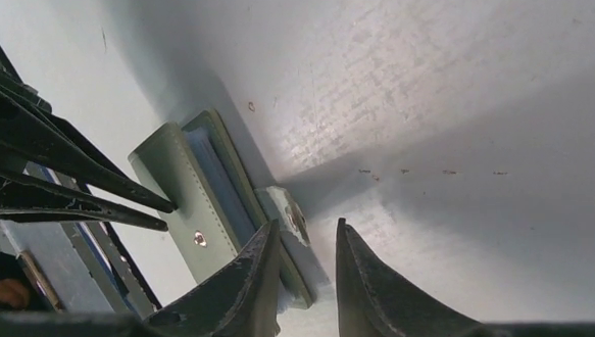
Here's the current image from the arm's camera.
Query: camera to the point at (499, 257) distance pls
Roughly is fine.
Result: 0.13 metres
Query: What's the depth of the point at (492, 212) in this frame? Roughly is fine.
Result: 0.12 metres
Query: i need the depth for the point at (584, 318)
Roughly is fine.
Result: 0.12 metres
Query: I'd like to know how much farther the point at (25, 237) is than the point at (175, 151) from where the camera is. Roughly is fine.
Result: 0.48 metres
